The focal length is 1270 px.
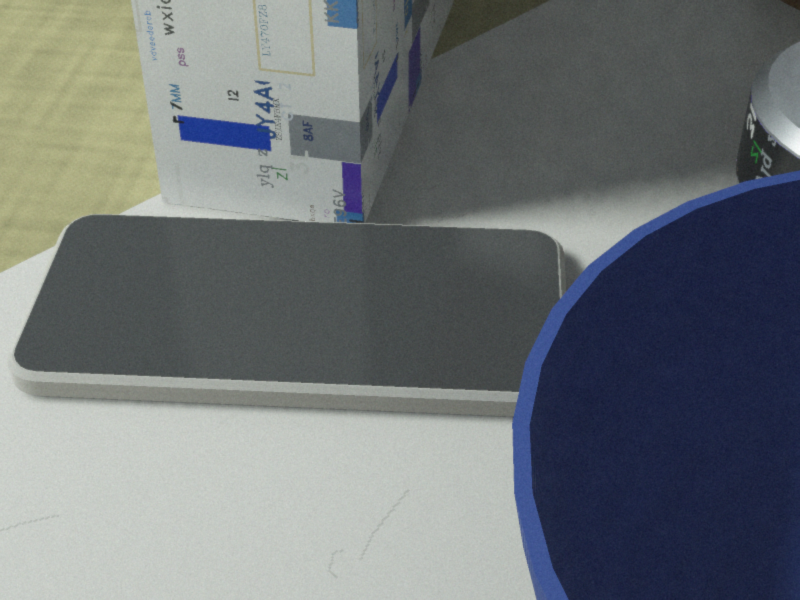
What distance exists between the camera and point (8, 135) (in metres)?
0.409

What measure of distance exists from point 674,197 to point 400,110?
89 mm

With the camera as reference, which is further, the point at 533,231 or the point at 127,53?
the point at 127,53

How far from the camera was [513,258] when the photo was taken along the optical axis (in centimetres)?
34.7

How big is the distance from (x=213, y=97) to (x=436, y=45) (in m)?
0.125

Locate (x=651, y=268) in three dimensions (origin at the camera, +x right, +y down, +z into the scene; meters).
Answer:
(0.052, -0.007, 0.265)

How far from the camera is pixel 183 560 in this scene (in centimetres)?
28.0

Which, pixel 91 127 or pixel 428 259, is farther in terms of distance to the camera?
pixel 91 127

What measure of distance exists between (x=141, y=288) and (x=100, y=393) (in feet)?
0.115

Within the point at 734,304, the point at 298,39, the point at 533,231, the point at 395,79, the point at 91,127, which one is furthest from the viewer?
the point at 91,127

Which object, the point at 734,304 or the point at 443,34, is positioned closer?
the point at 734,304

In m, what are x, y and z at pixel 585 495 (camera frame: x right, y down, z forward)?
(0.036, 0.038, 0.250)

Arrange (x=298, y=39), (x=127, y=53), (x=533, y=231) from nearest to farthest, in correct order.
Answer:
(x=298, y=39) < (x=533, y=231) < (x=127, y=53)

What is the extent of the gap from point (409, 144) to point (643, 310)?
0.504 ft

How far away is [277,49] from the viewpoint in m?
0.336

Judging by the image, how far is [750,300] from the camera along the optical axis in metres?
0.283

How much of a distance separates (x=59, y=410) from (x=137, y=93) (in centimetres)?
14.9

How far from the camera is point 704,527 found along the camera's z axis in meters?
0.272

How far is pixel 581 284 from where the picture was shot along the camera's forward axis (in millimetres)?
248

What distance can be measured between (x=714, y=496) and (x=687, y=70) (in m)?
0.204

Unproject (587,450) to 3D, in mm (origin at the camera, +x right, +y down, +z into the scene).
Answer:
(37, 30, 254)

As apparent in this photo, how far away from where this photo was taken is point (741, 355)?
11.19 inches

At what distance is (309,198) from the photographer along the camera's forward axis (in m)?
0.366
